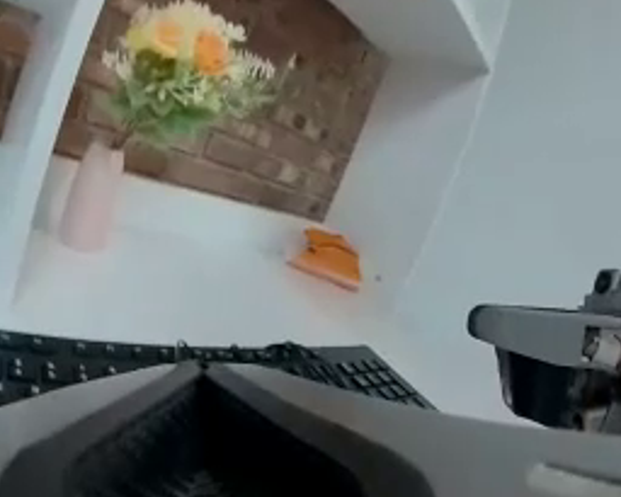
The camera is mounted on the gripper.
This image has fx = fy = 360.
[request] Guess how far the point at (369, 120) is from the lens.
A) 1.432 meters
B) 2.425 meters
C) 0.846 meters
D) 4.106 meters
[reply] C)
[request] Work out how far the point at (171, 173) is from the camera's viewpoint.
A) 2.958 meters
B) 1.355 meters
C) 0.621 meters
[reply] C)
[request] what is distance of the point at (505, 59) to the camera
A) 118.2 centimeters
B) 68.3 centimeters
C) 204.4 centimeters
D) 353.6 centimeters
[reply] B)
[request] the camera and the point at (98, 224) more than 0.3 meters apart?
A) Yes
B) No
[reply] A)
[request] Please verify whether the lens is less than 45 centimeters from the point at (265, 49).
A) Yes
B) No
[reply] B)
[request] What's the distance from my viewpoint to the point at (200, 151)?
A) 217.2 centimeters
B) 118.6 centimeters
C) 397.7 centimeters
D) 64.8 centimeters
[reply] D)
